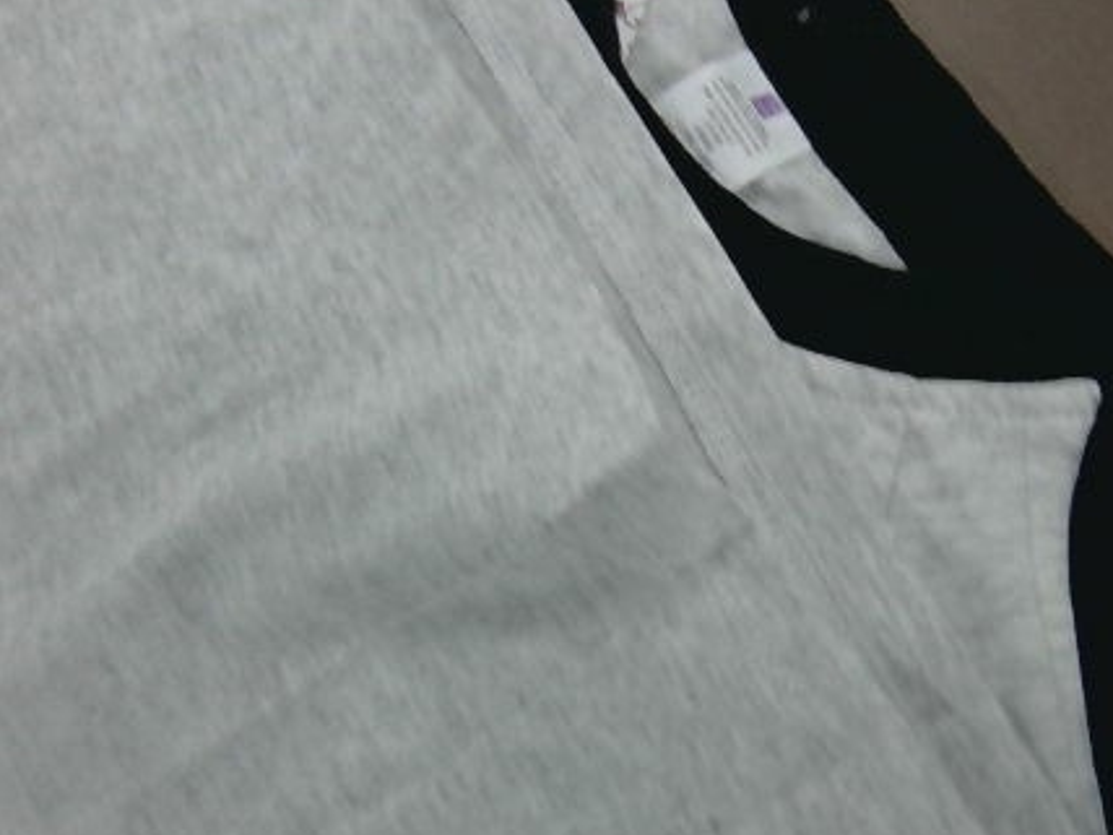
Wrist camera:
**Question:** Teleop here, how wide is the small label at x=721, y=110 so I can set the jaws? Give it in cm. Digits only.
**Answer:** 2.0

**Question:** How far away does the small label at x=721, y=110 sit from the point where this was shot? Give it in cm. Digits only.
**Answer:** 23.7

